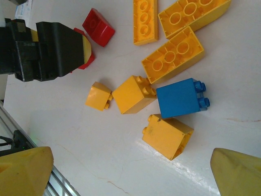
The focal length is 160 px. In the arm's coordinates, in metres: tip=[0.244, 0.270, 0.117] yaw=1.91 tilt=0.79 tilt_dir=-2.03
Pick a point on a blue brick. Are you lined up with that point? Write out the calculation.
Blue brick: pixel (179, 98)
Going straight down, the gripper lands at: (176, 137)
Gap right in the image ≈ 0.004 m
Gap up in the image ≈ 0.038 m
Image right, in the arm's axes = (cos(yaw), sin(yaw)) = (cos(1.91), sin(1.91)) = (-0.333, 0.943)
Image up, in the arm's axes = (-sin(yaw), cos(yaw)) = (-0.943, -0.333)
Move = gap right · image right + gap up · image up = 0.004 · (-0.333, 0.943) + 0.038 · (-0.943, -0.333) = (-0.037, -0.009) m
New position = tip + move = (0.244, 0.270) + (-0.037, -0.009) = (0.207, 0.261) m
Distance to move = √((-0.037)² + (-0.009)²) = 0.038 m
Lined up (within 0.02 m)? 0.038 ≥ 0.02, so no
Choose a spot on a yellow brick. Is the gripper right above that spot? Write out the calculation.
Yellow brick: pixel (133, 94)
Going straight down, the gripper lands at: (176, 137)
Gap right in the image ≈ -0.050 m
Gap up in the image ≈ 0.044 m
Image right, in the arm's axes = (cos(yaw), sin(yaw)) = (cos(1.91), sin(1.91)) = (-0.333, 0.943)
Image up, in the arm's axes = (-sin(yaw), cos(yaw)) = (-0.943, -0.333)
Move = gap right · image right + gap up · image up = -0.050 · (-0.333, 0.943) + 0.044 · (-0.943, -0.333) = (-0.025, -0.062) m
New position = tip + move = (0.244, 0.270) + (-0.025, -0.062) = (0.219, 0.208) m
Distance to move = √((-0.025)² + (-0.062)²) = 0.067 m
Lined up (within 0.02 m)? 0.067 ≥ 0.02, so no
